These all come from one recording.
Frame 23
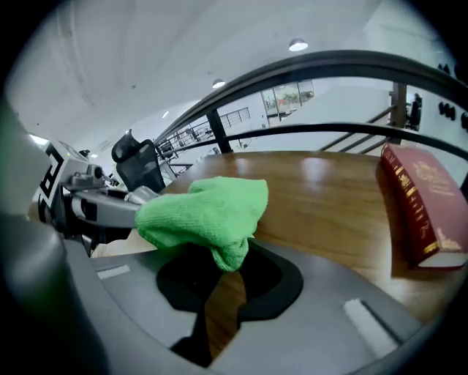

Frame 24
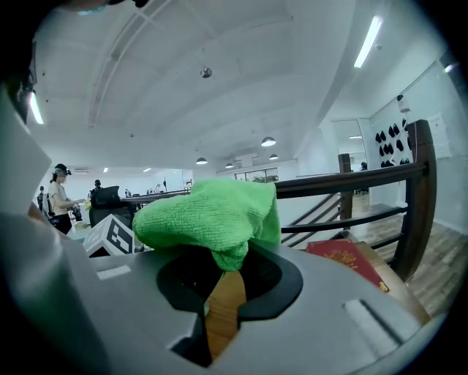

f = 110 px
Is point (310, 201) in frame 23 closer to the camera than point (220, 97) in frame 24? Yes
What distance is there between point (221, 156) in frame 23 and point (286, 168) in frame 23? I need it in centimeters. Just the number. 32.6
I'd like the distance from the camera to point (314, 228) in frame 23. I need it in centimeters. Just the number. 13.1
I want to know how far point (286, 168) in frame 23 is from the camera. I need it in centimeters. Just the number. 26.6
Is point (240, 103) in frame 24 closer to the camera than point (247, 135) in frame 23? No
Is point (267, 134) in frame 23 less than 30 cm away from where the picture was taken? No
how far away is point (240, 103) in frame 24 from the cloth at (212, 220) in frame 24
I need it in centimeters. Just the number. 371.5
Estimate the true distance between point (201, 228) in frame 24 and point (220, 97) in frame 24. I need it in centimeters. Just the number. 351.3
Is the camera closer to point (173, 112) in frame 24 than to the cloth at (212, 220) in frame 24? No
